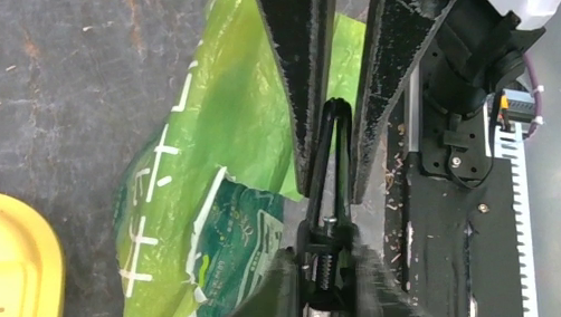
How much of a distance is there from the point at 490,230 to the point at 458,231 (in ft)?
0.107

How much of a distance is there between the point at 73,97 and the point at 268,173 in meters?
0.285

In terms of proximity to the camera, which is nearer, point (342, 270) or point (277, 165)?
point (342, 270)

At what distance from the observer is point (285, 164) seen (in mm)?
303

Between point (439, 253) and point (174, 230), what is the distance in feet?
0.935

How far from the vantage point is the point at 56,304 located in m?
0.331

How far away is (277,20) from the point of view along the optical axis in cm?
11.9

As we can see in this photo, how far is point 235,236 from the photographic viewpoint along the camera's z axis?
0.331 meters

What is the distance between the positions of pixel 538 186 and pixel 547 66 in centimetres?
16.6

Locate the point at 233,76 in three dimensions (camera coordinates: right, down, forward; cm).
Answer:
(-2.6, -4.7, 28.8)

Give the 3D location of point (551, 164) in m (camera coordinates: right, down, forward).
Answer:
(0.294, 0.006, 0.494)

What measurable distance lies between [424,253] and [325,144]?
0.336 metres

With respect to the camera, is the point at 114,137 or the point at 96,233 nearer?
the point at 96,233

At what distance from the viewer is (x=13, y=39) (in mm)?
528

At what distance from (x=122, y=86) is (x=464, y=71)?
0.333 metres

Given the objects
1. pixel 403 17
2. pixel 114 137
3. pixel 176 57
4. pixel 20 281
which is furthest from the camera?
pixel 176 57

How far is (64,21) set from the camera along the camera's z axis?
542mm

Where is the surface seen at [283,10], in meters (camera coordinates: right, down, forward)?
(0.001, -0.034, 0.116)

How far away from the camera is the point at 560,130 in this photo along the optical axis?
0.515 m

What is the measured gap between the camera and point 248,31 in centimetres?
29.3

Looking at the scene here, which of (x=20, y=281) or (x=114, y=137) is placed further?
(x=114, y=137)

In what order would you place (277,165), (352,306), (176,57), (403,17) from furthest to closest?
(176,57) → (277,165) → (352,306) → (403,17)

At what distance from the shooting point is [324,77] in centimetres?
13.4
